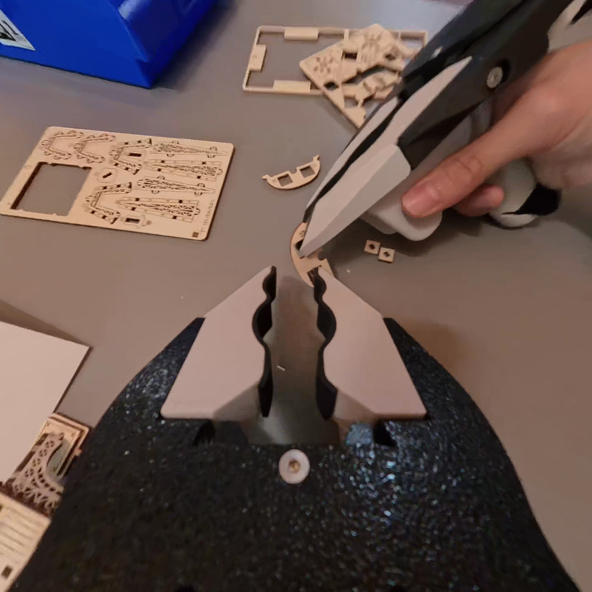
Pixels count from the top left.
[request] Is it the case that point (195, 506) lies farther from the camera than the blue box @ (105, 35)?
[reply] no
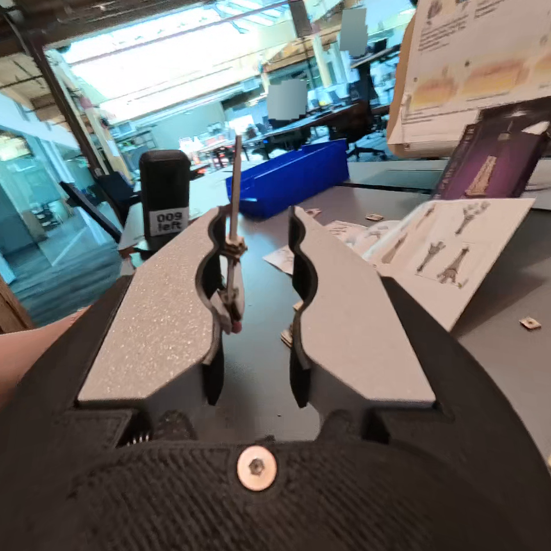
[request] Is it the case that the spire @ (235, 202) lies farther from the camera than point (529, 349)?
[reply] no
